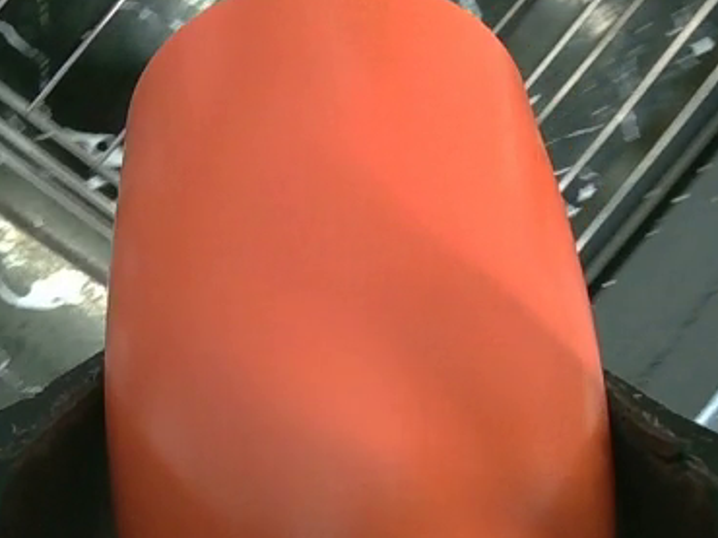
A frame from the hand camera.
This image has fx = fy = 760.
- the spot at pixel x=152, y=28 camera range: 30.5 cm.
- true distance the spot at pixel x=74, y=492 to the mug located at x=358, y=356: 4.7 cm.
- estimated depth of the mug located at x=358, y=356: 8.7 cm.
- the spot at pixel x=189, y=100 distance from viewpoint: 11.2 cm.
- Distance (the spot at pixel x=165, y=403, the spot at pixel x=189, y=100): 4.6 cm.
